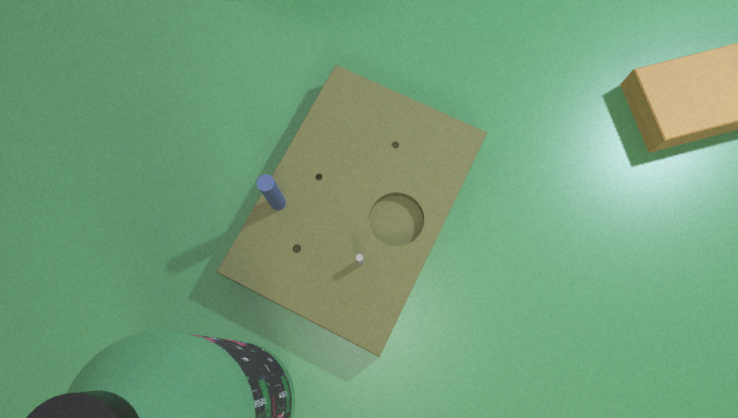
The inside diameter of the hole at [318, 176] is 0.004 metres.
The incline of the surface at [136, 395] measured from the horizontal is 60 deg.
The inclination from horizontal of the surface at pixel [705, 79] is 0 deg.
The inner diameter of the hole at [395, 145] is 0.005 metres.
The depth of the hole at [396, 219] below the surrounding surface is 0.007 metres.
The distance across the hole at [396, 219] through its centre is 0.033 metres.
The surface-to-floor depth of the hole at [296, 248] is 0.005 metres.
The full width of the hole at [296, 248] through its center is 0.005 metres.
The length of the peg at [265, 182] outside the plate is 0.039 metres.
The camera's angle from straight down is 15 deg.
